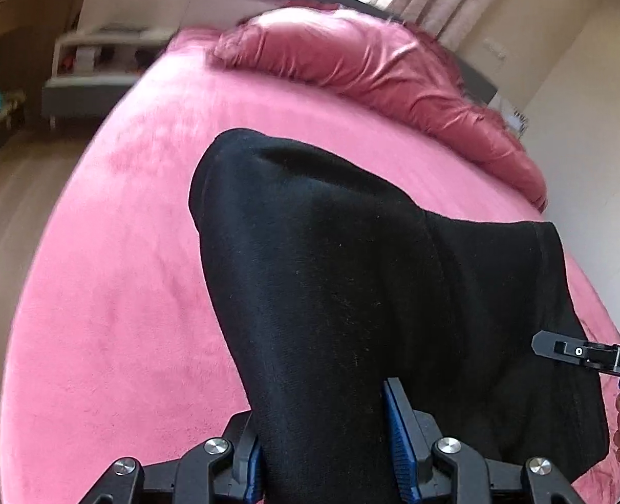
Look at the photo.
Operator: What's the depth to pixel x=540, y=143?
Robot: 178.4 centimeters
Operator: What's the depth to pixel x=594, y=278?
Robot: 130.2 centimeters
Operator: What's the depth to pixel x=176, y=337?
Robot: 22.1 centimeters
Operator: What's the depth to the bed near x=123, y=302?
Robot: 22.3 centimeters
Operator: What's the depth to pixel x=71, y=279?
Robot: 21.6 centimeters
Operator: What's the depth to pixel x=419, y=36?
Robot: 134.1 centimeters
